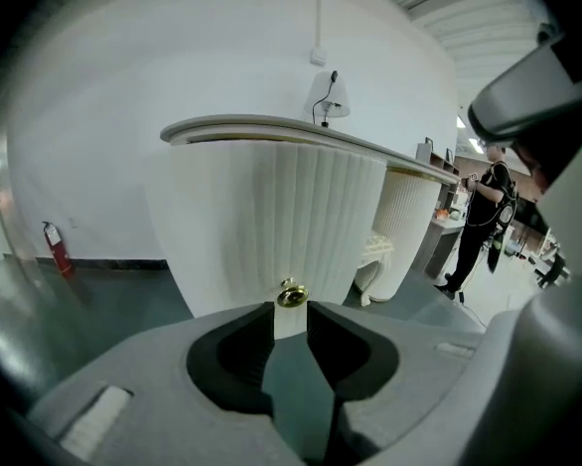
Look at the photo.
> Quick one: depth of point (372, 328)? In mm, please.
60 millimetres
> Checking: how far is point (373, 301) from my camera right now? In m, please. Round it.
0.82 metres
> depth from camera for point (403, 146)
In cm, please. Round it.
93 centimetres
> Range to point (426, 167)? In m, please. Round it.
0.38 metres
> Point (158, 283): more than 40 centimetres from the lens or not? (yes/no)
yes
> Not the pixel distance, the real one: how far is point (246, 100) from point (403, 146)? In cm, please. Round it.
119 centimetres
